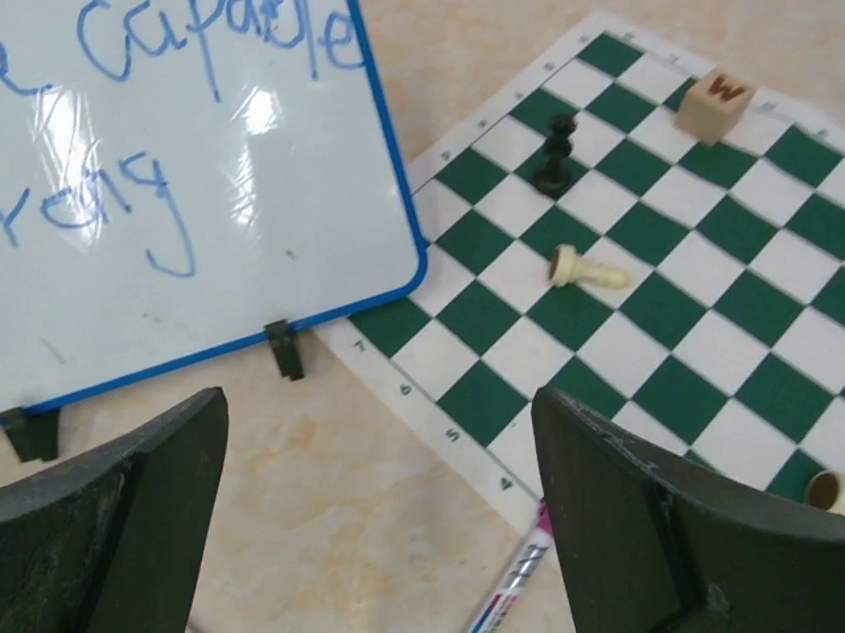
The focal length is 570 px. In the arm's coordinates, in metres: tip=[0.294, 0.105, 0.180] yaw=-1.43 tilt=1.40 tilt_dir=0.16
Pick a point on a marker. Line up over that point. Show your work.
Marker: pixel (538, 541)
Going straight down, the gripper lands at: (417, 521)
Offset right in the image: about 0.058 m
Offset up in the image: about -0.011 m
Image right, in the arm's axes = (cos(yaw), sin(yaw)) = (cos(-1.43), sin(-1.43)) = (0.140, -0.990)
Image up, in the arm's axes = (-sin(yaw), cos(yaw)) = (0.990, 0.140)
Move = offset right * image right + offset up * image up = 0.058 * (0.140, -0.990) + (-0.011) * (0.990, 0.140) = (-0.003, -0.059) m
Goal = tip + move = (0.294, 0.105) + (-0.003, -0.059) = (0.291, 0.046) m
Distance to move = sqrt((-0.003)^2 + (-0.059)^2) = 0.059 m
Already lined up (within 0.02 m)? 0.059 >= 0.02, so no
